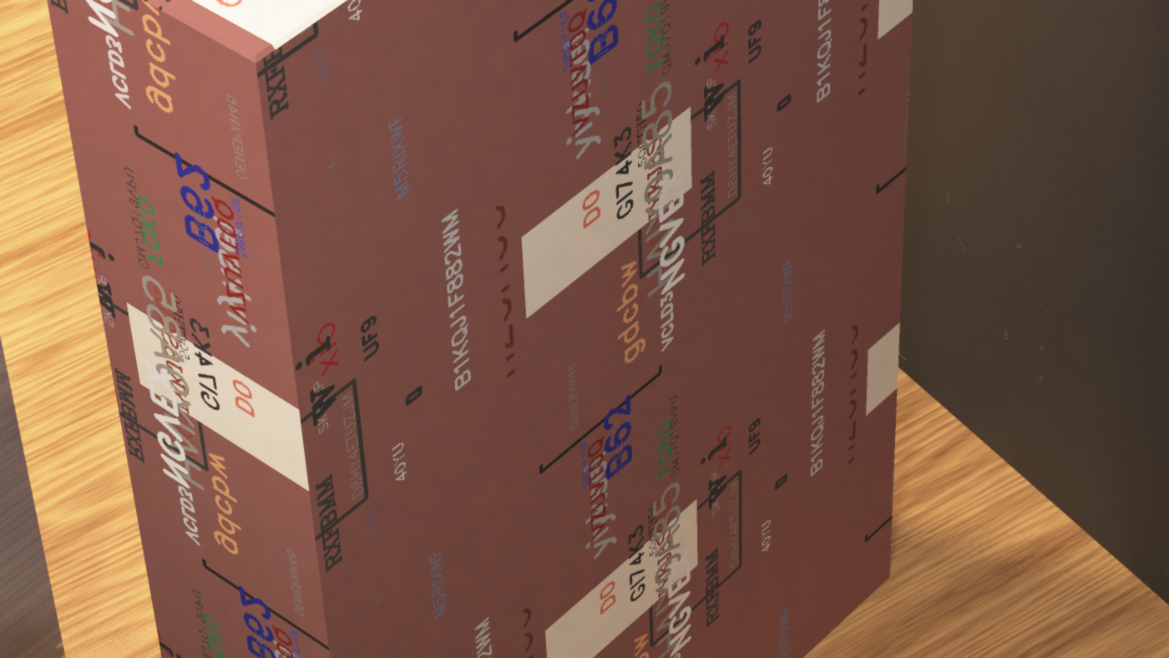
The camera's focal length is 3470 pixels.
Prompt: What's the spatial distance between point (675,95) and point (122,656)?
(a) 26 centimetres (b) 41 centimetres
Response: a

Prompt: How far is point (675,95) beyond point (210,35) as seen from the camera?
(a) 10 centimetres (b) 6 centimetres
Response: a

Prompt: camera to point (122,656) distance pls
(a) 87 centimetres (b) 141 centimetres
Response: a

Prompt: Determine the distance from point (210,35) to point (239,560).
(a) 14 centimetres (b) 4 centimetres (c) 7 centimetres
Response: a

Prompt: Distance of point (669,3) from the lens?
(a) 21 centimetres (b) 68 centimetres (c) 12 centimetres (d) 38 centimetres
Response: b

